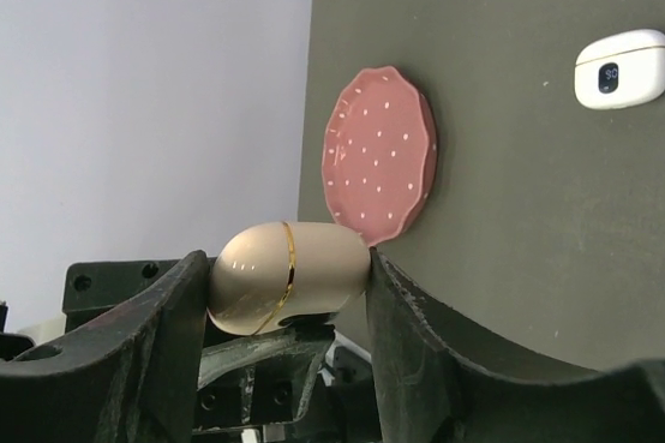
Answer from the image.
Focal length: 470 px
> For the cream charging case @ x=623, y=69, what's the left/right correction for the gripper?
Right: 7.8 inches
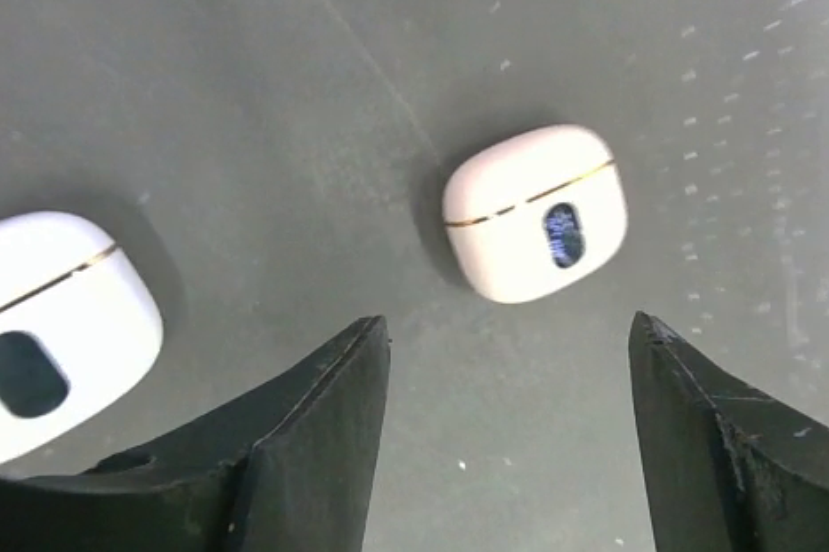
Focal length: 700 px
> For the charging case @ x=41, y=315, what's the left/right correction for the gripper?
Left: 3.7 inches
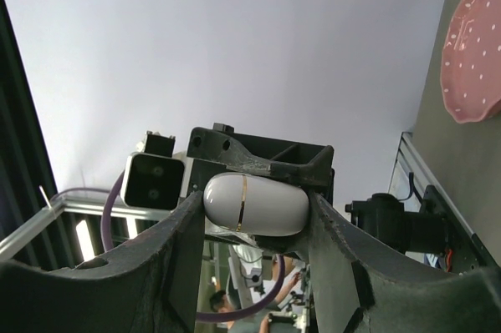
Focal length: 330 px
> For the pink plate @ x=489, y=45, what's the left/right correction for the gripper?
Right: 11.4 inches
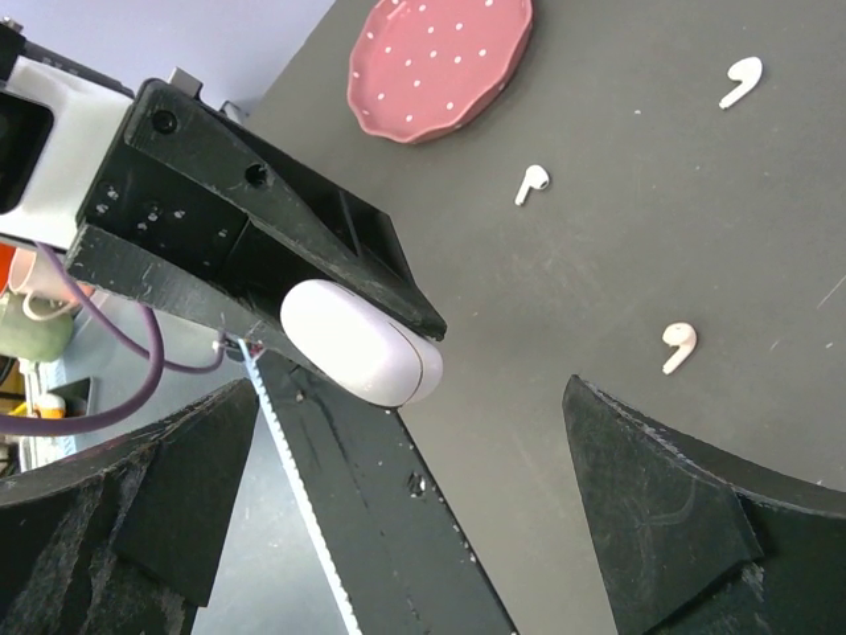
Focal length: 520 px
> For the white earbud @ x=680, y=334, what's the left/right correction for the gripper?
Right: 6.3 inches
